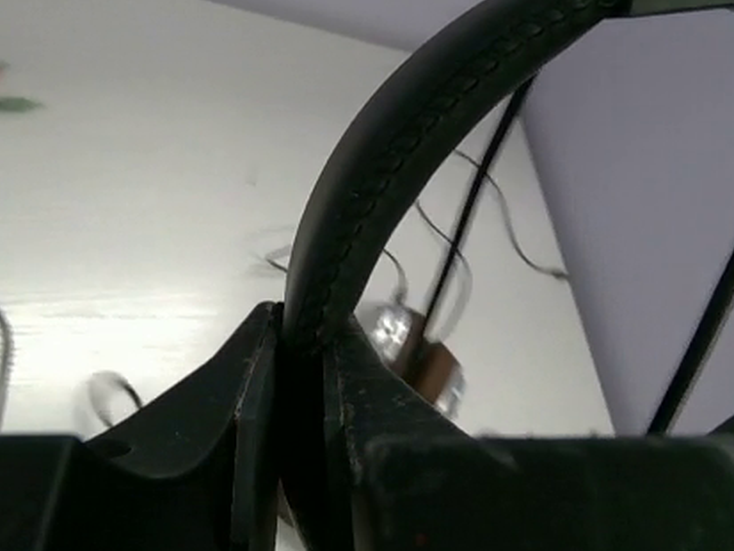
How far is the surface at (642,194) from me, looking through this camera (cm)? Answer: approximately 84.4 cm
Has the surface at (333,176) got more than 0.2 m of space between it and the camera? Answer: no
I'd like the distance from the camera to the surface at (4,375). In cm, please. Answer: approximately 44.2 cm
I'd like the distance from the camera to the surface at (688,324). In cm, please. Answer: approximately 80.8 cm
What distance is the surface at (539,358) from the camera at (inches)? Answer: approximately 31.9 in
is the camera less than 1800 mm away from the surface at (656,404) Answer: yes
